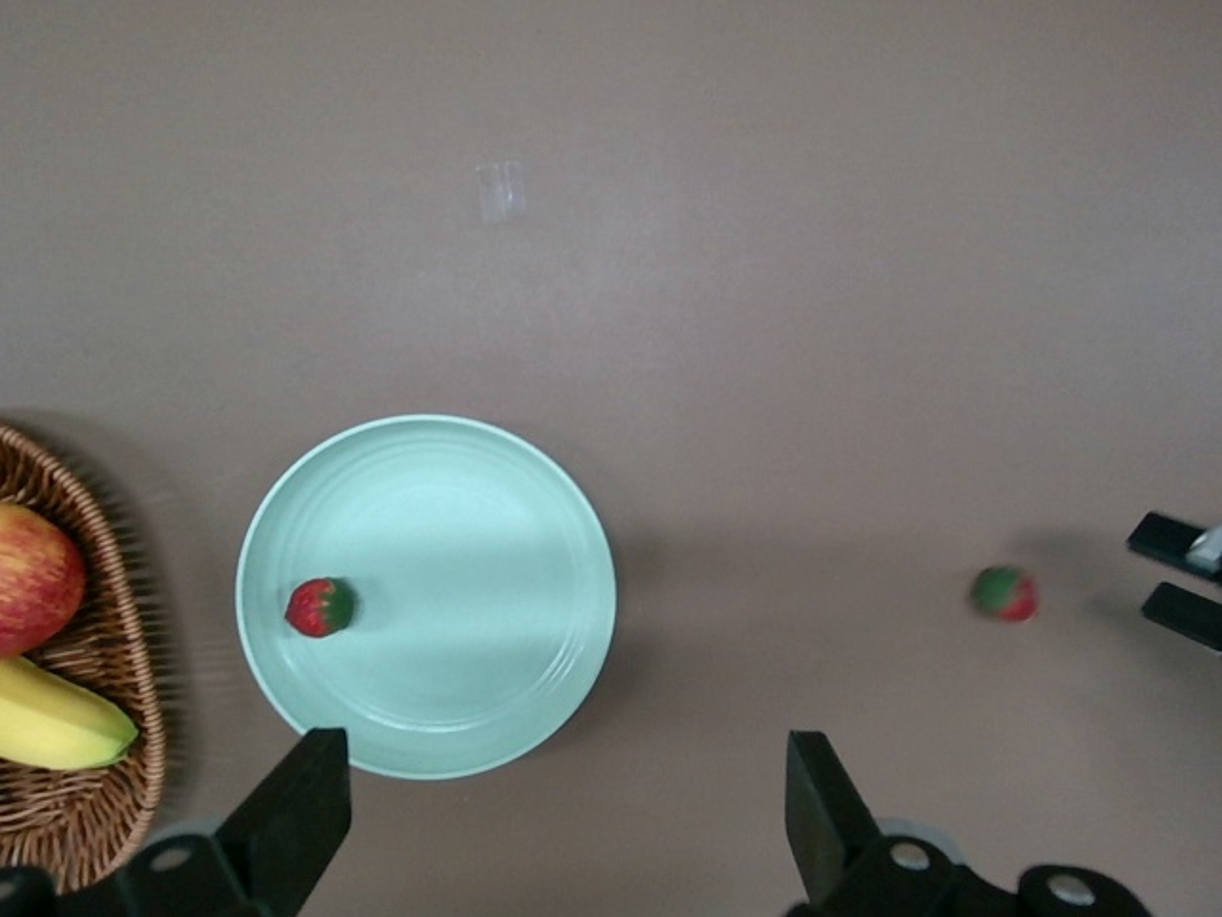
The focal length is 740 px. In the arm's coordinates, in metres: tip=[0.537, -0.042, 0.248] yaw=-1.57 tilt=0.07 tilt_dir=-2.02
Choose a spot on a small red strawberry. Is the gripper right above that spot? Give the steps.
Small red strawberry: pixel (325, 602)
Going straight down, the gripper lands at: (569, 528)
Gap right in the picture ≈ -0.127 m
Gap up in the picture ≈ -0.031 m
Picture right, in the arm's axes = (cos(yaw), sin(yaw)) = (cos(-1.57), sin(-1.57)) = (0.001, -1.000)
Picture up, in the arm's axes = (-sin(yaw), cos(yaw)) = (1.000, 0.001)
Move = gap right × picture right + gap up × picture up = -0.127 × (0.001, -1.000) + (-0.031) × (1.000, 0.001) = (-0.031, 0.127) m
Target = tip + move = (0.537, -0.042) + (-0.031, 0.127) = (0.506, 0.085) m
Distance to move = √((-0.031)² + 0.127²) = 0.131 m
Lined up (within 0.02 m)? 0.131 ≥ 0.02, so no
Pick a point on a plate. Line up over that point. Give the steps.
Plate: pixel (468, 545)
Going straight down, the gripper lands at: (569, 528)
Gap right in the picture ≈ -0.056 m
Gap up in the picture ≈ -0.009 m
Picture right, in the arm's axes = (cos(yaw), sin(yaw)) = (cos(-1.57), sin(-1.57)) = (0.001, -1.000)
Picture up, in the arm's axes = (-sin(yaw), cos(yaw)) = (1.000, 0.001)
Move = gap right × picture right + gap up × picture up = -0.056 × (0.001, -1.000) + (-0.009) × (1.000, 0.001) = (-0.009, 0.056) m
Target = tip + move = (0.537, -0.042) + (-0.009, 0.056) = (0.528, 0.014) m
Distance to move = √((-0.009)² + 0.056²) = 0.057 m
Lined up before moving (within 0.02 m)? 0.057 ≥ 0.02, so no
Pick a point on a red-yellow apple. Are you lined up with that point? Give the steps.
Red-yellow apple: pixel (41, 558)
Going straight down, the gripper lands at: (569, 528)
Gap right in the picture ≈ -0.249 m
Gap up in the picture ≈ 0.003 m
Picture right, in the arm's axes = (cos(yaw), sin(yaw)) = (cos(-1.57), sin(-1.57)) = (0.001, -1.000)
Picture up, in the arm's axes = (-sin(yaw), cos(yaw)) = (1.000, 0.001)
Move = gap right × picture right + gap up × picture up = -0.249 × (0.001, -1.000) + 0.003 × (1.000, 0.001) = (0.003, 0.249) m
Target = tip + move = (0.537, -0.042) + (0.003, 0.249) = (0.540, 0.207) m
Distance to move = √(0.003² + 0.249²) = 0.249 m
Lined up (within 0.02 m)? 0.249 ≥ 0.02, so no
